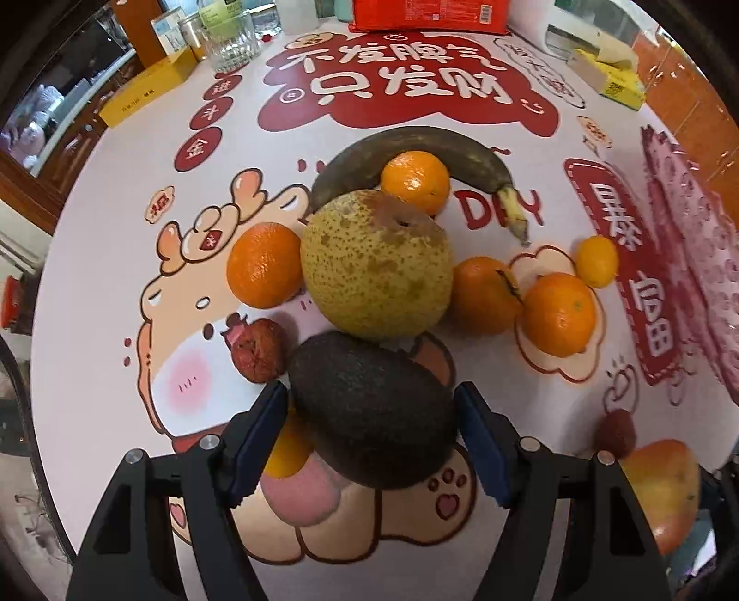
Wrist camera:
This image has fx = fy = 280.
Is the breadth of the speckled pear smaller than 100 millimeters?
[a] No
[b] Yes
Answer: [b] Yes
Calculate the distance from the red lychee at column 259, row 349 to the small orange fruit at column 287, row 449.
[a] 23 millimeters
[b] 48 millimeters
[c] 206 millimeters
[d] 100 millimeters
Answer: [b] 48 millimeters
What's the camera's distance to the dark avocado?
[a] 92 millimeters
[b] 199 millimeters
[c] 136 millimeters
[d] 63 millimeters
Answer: [a] 92 millimeters
